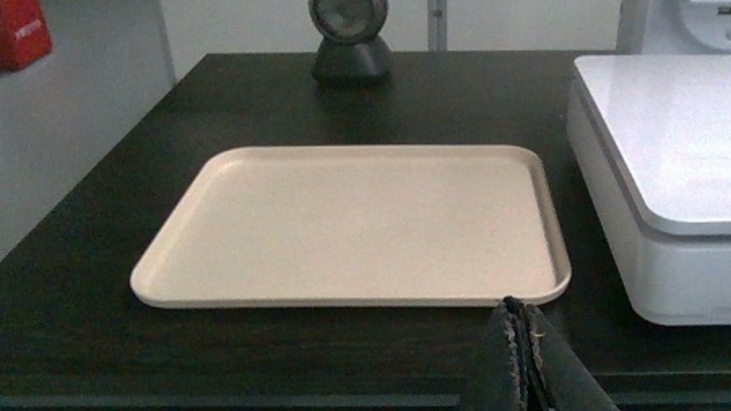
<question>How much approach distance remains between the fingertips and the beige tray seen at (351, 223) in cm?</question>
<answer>about 36.7 cm</answer>
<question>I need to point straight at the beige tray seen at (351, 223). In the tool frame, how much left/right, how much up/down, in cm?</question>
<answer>8.9 cm left, then 22.1 cm down</answer>
